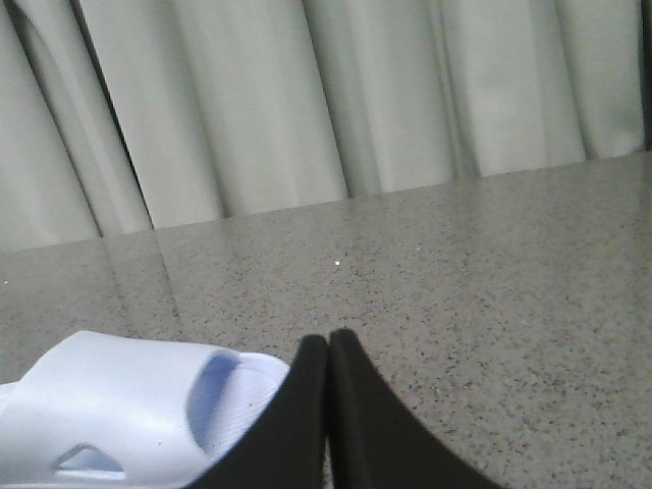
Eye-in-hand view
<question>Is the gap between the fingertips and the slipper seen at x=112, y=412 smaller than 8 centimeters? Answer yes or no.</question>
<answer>no</answer>
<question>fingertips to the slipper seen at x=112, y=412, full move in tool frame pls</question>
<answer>left 9.4 centimeters, then down 7.8 centimeters, then forward 8.0 centimeters</answer>
